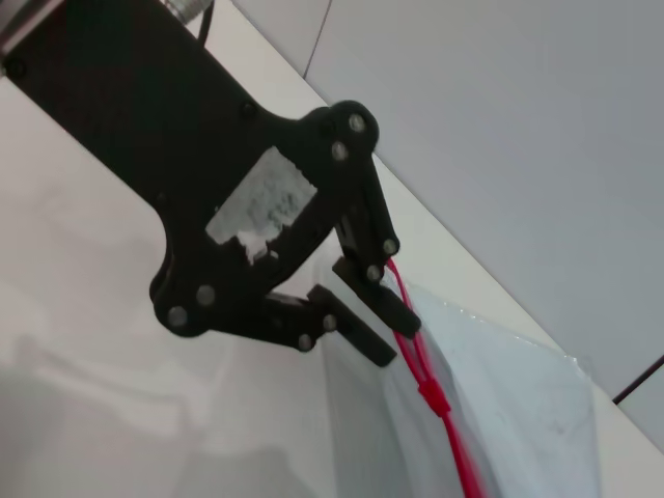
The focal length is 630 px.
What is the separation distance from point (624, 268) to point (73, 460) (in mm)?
346

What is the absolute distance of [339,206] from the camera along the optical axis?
0.146m

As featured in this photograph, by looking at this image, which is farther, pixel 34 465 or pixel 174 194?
pixel 34 465

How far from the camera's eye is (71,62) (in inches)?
4.82

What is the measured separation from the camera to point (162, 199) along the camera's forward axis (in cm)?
13.4

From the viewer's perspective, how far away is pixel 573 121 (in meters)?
0.425

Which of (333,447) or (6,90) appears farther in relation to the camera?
(6,90)

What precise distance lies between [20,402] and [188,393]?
0.077 metres

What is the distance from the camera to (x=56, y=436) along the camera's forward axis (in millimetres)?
287

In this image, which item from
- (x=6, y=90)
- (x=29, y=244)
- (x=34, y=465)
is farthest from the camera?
(x=6, y=90)

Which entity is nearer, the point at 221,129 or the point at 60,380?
the point at 221,129

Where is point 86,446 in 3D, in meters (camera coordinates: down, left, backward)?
(0.089, 0.115, -0.288)

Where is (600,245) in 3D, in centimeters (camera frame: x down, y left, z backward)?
(-0.3, -17.7, -42.9)

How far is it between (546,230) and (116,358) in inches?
11.93

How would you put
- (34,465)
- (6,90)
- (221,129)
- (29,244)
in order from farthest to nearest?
(6,90), (29,244), (34,465), (221,129)

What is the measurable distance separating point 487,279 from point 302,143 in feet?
1.225

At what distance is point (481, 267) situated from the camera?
50.4cm

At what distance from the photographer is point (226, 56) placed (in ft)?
1.955

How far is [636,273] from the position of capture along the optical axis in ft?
1.361

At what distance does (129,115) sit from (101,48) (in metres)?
0.013

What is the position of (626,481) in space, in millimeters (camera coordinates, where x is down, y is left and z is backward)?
(142, -176, -389)

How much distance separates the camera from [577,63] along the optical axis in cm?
41.5

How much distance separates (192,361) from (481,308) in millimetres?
221
